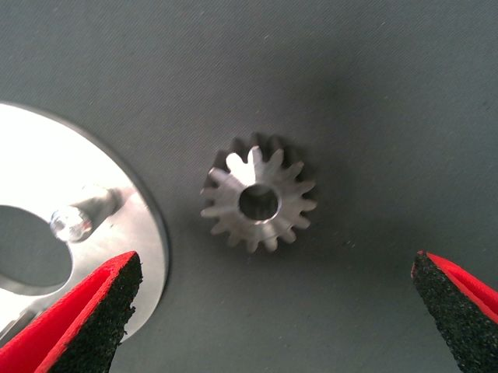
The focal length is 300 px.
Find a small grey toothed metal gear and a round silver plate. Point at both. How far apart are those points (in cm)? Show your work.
Small grey toothed metal gear: at (254, 183), depth ≈ 10.5 cm
Round silver plate: at (49, 159), depth ≈ 11.8 cm
Gap in the image plane ≈ 8.2 cm
Depth gap = 11.8 - 10.5 = 1.3 cm
Distance = √(gap in the image plane² + depth gap²) = √(8.2² + 1.3²) = 8.3 cm
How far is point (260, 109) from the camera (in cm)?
11.9
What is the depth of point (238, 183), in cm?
10.5
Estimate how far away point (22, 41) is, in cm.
10.9
